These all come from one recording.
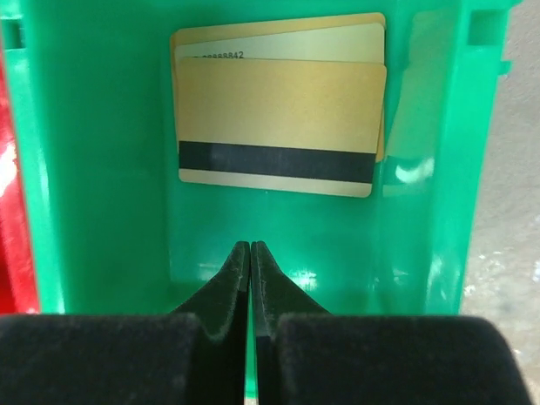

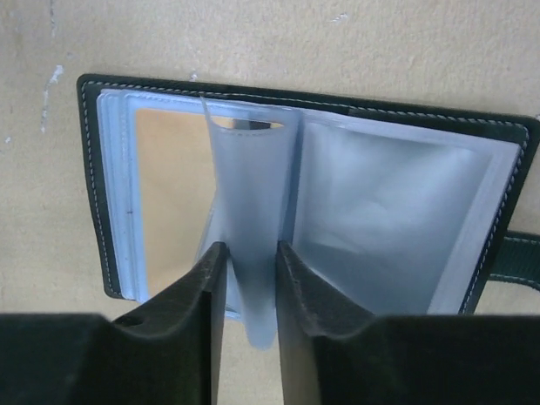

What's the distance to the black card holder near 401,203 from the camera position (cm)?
13.5 cm.
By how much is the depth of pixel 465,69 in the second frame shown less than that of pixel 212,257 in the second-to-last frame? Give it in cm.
6.4 cm.
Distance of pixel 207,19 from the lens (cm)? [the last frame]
12.9 cm.
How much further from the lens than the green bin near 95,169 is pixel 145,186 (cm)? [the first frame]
3.2 cm.
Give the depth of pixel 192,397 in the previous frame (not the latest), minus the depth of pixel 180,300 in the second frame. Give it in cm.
-5.1 cm.
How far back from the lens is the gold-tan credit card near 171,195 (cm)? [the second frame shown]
15.6 cm.
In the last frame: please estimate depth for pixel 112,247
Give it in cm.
17.0 cm.
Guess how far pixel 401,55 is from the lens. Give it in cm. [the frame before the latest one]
14.2 cm.
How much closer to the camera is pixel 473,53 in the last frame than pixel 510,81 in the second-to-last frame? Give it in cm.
3.2 cm.
